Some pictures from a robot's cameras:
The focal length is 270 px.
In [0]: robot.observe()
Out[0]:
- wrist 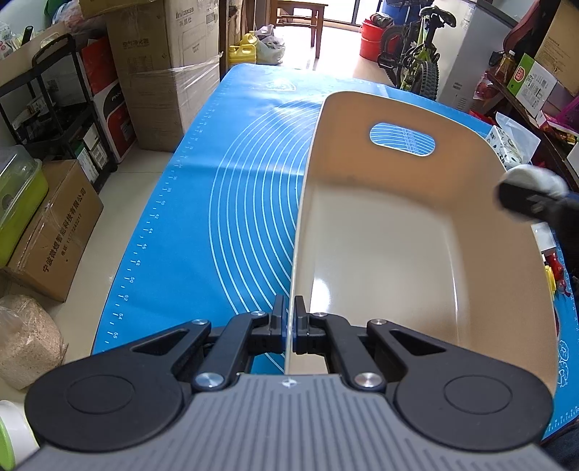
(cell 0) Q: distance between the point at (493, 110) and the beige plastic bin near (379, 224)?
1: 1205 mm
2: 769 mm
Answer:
1
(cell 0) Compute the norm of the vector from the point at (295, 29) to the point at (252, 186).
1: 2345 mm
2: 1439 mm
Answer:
1
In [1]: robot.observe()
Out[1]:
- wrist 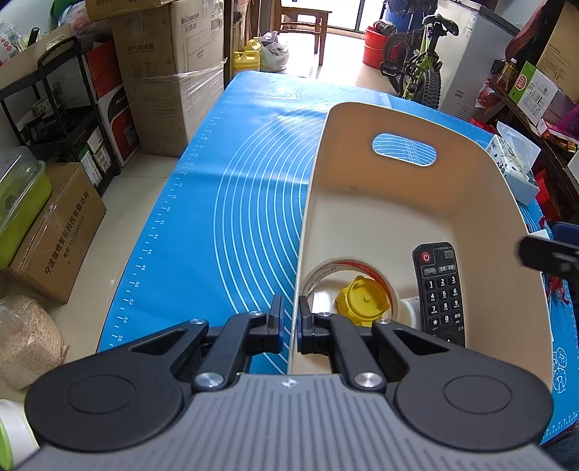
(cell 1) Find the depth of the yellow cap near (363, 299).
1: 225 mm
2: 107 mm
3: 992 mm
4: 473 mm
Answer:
1
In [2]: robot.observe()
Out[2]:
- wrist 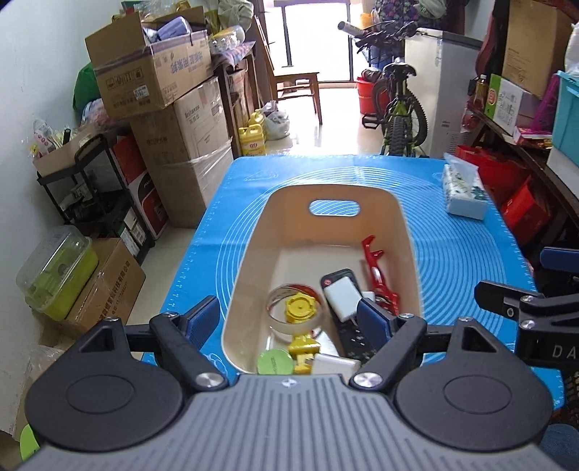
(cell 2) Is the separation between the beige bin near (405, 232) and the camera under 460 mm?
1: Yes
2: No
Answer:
1
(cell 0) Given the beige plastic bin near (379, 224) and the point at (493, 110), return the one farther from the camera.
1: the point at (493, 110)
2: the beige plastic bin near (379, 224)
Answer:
1
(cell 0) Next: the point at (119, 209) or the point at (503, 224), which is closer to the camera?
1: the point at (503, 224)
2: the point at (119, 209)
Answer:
1
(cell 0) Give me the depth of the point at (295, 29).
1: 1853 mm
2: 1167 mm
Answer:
1
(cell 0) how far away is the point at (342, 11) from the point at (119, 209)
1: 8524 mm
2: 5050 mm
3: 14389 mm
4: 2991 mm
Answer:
4
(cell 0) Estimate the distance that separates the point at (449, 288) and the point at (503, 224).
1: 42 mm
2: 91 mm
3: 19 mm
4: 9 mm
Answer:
2
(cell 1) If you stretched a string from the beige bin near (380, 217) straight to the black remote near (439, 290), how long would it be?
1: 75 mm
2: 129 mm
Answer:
2
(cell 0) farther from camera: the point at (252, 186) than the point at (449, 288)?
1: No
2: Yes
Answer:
2
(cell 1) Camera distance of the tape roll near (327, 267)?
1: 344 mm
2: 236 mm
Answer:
2
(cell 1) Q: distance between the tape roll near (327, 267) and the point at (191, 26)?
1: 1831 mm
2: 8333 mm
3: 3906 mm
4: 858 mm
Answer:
4
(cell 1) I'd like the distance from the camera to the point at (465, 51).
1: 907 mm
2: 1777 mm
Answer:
1
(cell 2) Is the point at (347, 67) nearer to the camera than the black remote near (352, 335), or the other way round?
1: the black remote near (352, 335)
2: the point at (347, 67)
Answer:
1
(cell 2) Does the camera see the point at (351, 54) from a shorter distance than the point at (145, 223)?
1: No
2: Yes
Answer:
1
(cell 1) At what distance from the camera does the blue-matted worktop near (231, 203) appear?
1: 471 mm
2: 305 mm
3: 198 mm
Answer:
2
